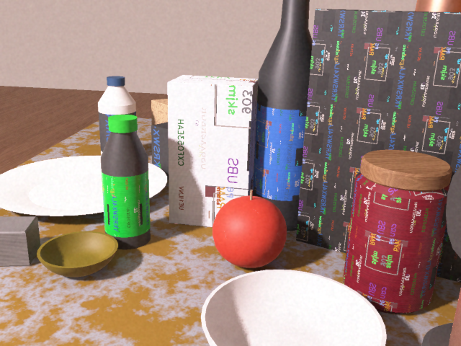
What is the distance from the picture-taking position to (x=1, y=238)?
46.7 centimetres

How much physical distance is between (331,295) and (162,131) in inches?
15.92

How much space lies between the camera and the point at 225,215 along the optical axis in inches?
18.46

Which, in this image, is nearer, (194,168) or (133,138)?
(133,138)

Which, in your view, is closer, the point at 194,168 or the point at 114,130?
the point at 114,130

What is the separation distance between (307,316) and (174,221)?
0.236 m

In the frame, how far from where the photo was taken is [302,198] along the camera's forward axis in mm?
533

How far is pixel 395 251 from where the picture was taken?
1.301 feet

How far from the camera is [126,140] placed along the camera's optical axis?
19.31 inches

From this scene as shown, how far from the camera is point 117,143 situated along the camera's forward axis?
0.489 meters

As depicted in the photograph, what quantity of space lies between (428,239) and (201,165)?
0.266 m

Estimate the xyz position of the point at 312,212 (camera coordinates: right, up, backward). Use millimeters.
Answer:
(93, -44, -531)

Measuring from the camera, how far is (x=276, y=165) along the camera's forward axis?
551 mm

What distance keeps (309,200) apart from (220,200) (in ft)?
0.354

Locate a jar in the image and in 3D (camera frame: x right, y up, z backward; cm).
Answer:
(397, 229), at (13.9, -4.7, -39.0)

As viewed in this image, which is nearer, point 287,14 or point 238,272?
point 238,272

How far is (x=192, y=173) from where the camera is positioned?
0.560 metres

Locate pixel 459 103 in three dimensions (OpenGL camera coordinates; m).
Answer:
(0.210, 0.064, -0.431)

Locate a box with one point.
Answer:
[209, 145]
